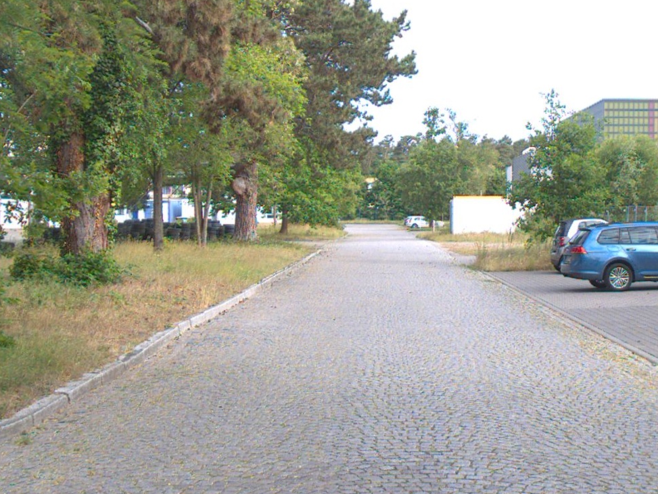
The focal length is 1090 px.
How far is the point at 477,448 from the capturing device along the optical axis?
747 cm

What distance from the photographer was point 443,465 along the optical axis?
6.82 meters

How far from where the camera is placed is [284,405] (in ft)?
30.1

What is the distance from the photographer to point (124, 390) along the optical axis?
34.5 ft

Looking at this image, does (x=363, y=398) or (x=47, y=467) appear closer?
(x=47, y=467)

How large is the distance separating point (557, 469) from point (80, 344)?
6.63 m

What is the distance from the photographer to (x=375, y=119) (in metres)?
49.0

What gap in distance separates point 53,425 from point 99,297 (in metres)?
6.50

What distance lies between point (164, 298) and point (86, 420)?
947 centimetres

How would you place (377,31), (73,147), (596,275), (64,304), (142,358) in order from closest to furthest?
(142,358) → (64,304) → (73,147) → (596,275) → (377,31)

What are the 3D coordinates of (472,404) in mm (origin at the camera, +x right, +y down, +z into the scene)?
(1206, 1261, 9181)

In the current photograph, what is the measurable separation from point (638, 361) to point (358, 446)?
20.0ft

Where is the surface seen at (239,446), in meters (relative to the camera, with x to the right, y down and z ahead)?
(-0.62, 1.31, 7.65)

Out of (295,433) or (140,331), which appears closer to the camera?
(295,433)

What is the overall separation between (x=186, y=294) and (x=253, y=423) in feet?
37.7

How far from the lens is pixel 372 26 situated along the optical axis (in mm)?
39425

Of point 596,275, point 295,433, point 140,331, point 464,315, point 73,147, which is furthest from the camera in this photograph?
point 596,275

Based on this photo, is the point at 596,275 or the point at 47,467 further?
the point at 596,275

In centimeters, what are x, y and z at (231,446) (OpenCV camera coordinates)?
(-67, 132, 768)

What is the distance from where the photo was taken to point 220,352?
13392 mm

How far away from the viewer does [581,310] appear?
1985cm

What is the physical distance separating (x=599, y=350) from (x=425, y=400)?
15.6ft

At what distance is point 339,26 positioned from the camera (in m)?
39.1
